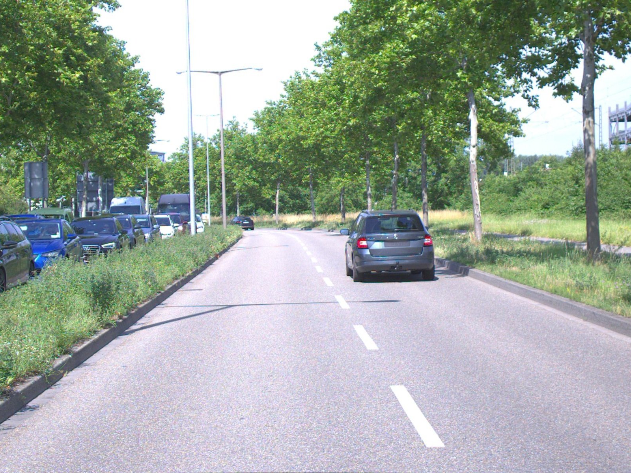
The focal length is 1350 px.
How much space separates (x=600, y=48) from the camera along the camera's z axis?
25845 mm

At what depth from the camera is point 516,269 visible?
994 inches

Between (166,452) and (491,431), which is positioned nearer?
(166,452)

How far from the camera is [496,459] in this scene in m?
8.13

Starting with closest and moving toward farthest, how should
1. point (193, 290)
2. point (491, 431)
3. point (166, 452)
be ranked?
point (166, 452) → point (491, 431) → point (193, 290)

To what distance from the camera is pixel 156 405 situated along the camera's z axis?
1046cm

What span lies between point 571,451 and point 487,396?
2343 mm

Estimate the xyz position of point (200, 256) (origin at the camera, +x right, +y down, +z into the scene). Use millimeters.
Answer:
(-2688, 461, 31695)

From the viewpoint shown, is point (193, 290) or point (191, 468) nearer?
point (191, 468)

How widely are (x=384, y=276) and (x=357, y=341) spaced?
1247 cm

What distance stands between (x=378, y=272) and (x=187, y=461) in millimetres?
18885

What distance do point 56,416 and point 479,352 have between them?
5.18 m

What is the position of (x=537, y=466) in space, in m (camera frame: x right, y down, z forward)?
(1.29, 1.33, 7.88)

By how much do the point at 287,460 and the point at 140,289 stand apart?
38.0ft

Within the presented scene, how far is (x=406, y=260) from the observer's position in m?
26.0

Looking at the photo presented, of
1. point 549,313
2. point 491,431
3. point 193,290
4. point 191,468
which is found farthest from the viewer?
point 193,290

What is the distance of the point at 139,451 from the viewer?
8524 mm

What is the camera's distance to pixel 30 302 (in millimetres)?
16548

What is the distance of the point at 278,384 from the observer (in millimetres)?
11393

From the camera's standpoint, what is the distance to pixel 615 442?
857cm

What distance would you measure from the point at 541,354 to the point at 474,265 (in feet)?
53.6

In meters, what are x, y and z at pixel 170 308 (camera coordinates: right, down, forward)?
(-2.17, 1.07, 20.12)

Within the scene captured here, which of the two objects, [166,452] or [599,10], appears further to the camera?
[599,10]
